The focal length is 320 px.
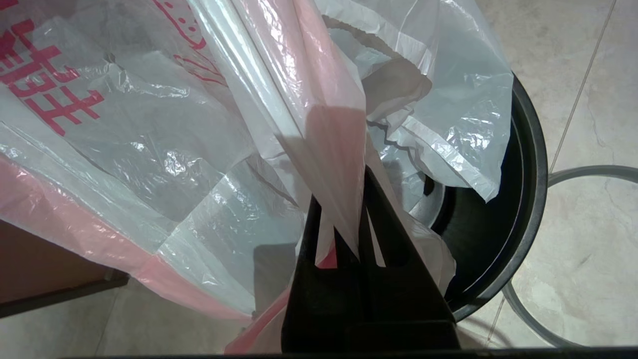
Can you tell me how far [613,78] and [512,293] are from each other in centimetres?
32.0

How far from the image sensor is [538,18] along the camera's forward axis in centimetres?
45.4

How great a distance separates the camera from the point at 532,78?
0.452 meters

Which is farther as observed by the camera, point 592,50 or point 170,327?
point 170,327

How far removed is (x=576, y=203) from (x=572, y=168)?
0.155 feet

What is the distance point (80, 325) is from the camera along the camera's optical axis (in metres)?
0.622

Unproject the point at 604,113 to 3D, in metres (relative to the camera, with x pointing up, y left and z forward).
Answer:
(0.090, -0.384, 0.426)

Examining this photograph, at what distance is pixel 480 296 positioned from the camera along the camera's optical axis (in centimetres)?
26.9

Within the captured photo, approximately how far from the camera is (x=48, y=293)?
0.506 m

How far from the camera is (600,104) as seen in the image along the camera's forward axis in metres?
0.428

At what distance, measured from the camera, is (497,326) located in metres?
0.439

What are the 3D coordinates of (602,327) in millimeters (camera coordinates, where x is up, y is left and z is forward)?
(-188, -364, 408)

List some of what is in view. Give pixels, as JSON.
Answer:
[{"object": "bin", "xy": [524, 209]}]

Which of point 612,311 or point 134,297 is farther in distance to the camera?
point 134,297

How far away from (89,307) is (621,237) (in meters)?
0.877

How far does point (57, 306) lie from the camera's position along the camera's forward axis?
63.7 cm

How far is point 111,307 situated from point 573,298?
29.88 inches

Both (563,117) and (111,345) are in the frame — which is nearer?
(563,117)
